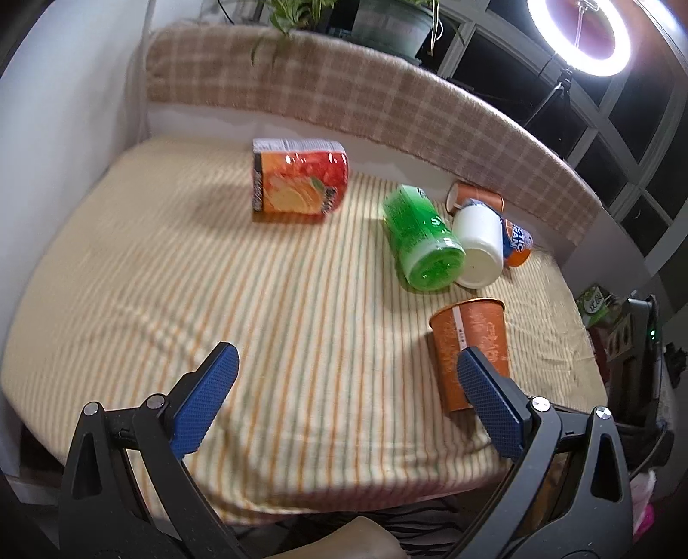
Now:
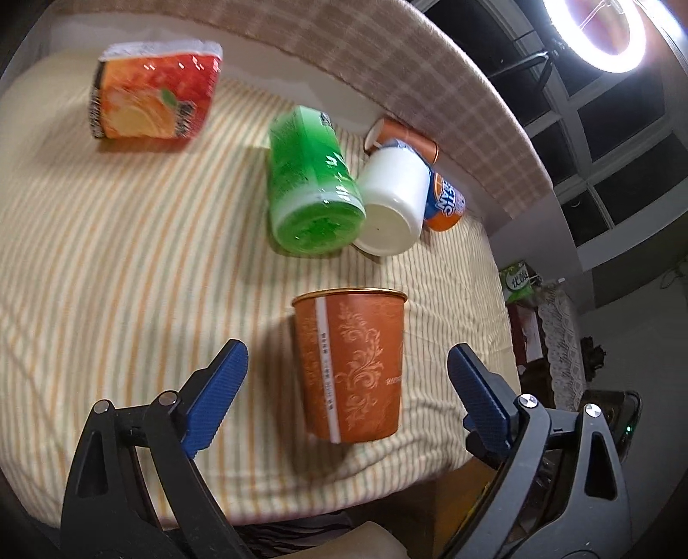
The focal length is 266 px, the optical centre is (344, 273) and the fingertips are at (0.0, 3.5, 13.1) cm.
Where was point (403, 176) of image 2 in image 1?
[483, 225]
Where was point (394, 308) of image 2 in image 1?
[499, 311]
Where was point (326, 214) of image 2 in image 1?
[441, 257]
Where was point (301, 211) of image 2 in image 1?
[425, 257]
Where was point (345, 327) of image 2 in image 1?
[474, 322]
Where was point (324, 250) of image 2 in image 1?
[439, 287]
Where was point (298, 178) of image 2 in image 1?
[420, 235]
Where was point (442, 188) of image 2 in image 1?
[512, 231]
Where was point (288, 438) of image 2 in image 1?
[430, 419]
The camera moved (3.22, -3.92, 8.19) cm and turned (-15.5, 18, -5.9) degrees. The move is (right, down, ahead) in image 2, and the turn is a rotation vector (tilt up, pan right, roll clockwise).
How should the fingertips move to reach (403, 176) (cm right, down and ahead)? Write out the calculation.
In image 1: (483, 225)
Lens distortion: too large to triangulate
Depth ≈ 22.5 cm
Right of the camera ≈ 5.3 cm
Down from the camera ≈ -8.8 cm
Offset = (right, down, depth) − fingertips = (5.3, -8.8, 22.5) − (0.0, 3.5, 13.1) = (5.3, -12.3, 9.4) cm
Between the fingers? no
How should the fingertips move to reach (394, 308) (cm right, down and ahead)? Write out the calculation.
In image 1: (499, 311)
Lens distortion: too large to triangulate
Depth ≈ 14.9 cm
Right of the camera = (x − centre x) × depth / focal length = (394 − 344) × 14.9 / 266 = 2.8 cm
Down from the camera = (y − centre y) × depth / focal length = (308 − 273) × 14.9 / 266 = 2.0 cm
Offset = (right, down, depth) − fingertips = (2.8, 2.0, 14.9) − (0.0, 3.5, 13.1) = (2.8, -1.5, 1.8) cm
Between the fingers? no
